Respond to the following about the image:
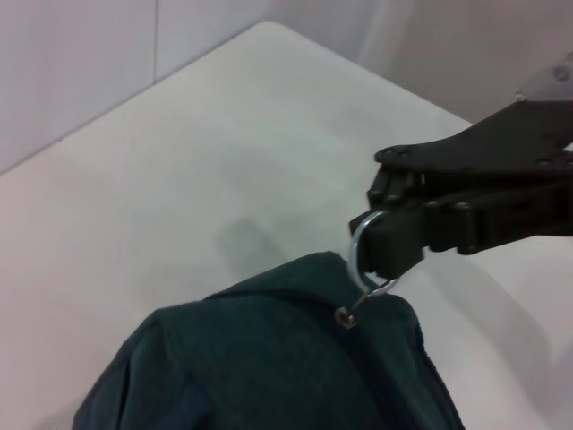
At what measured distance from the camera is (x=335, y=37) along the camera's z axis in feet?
3.394

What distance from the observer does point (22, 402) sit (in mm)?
370

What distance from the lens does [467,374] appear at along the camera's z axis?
0.458 m

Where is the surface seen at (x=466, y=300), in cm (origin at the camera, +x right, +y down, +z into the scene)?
(17.2, 7.7, 51.1)

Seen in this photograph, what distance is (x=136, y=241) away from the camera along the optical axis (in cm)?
47.5

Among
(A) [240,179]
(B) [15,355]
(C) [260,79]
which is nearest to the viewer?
(B) [15,355]

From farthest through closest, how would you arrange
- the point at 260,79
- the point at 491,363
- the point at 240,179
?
1. the point at 260,79
2. the point at 240,179
3. the point at 491,363

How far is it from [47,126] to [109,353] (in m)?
0.224

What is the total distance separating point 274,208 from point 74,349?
22.3 cm

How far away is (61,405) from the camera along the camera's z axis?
37.4 cm

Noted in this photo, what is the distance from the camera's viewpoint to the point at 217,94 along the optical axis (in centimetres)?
62.8

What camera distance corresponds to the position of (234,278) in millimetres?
472

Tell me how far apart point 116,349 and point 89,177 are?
0.578 feet

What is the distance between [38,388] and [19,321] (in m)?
0.056

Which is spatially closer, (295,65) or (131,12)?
(131,12)

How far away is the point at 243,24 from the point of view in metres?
0.710

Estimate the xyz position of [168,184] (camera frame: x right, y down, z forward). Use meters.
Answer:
(-0.108, -0.032, 0.525)

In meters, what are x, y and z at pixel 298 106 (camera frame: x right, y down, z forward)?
(0.021, -0.133, 0.650)

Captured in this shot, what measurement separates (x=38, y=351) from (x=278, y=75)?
0.430 metres

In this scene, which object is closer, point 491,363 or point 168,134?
point 491,363

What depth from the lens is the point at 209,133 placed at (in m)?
0.584

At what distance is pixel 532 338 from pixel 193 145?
1.225 feet
